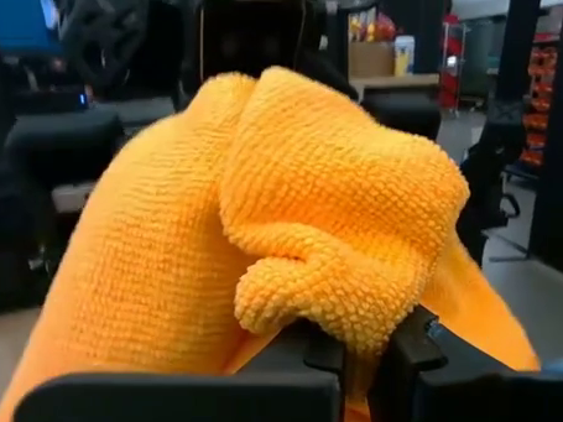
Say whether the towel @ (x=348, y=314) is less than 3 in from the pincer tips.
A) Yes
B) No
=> A) Yes
